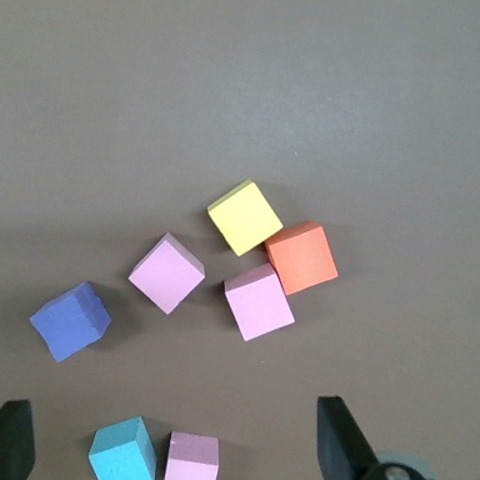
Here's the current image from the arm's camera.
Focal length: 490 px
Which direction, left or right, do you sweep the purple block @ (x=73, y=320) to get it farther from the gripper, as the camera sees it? left
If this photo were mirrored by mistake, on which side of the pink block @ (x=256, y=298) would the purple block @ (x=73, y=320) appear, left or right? right
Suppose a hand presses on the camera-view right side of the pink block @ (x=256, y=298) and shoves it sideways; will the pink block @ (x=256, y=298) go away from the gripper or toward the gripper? toward the gripper
